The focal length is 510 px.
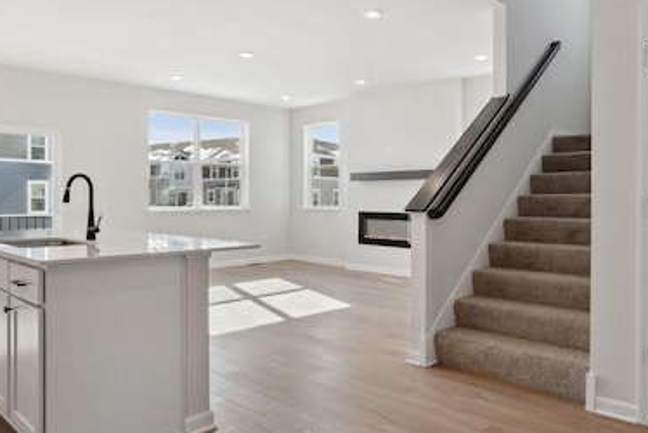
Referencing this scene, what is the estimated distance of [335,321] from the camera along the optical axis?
185 inches

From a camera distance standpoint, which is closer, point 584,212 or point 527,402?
point 527,402

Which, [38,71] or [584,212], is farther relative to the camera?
[38,71]

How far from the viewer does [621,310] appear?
2.61m

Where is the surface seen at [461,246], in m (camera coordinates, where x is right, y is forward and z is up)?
(1.02, 3.74, -0.22)

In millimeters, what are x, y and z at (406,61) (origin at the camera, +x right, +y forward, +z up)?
(984, 5941, 1839)

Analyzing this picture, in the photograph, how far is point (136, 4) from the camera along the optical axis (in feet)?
13.5

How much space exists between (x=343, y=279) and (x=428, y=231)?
360 centimetres

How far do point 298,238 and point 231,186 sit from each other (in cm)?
149

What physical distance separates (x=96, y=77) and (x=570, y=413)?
6.48 m

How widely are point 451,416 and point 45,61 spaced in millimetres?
5740

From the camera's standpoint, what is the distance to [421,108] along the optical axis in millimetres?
7130

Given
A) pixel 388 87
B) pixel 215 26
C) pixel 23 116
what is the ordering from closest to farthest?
1. pixel 215 26
2. pixel 23 116
3. pixel 388 87

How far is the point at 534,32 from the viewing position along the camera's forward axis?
14.9 ft

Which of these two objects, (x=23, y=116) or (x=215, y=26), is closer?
(x=215, y=26)

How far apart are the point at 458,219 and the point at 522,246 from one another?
57 cm

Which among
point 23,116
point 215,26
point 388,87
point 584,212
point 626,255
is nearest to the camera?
point 626,255

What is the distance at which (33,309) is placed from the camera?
85.1 inches

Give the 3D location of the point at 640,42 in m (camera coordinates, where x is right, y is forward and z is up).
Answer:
(1.60, 2.50, 0.88)

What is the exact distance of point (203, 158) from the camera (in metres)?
8.07

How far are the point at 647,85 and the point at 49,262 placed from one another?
2.85 metres

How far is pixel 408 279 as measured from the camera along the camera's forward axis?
22.7 ft

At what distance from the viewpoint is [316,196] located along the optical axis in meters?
8.80
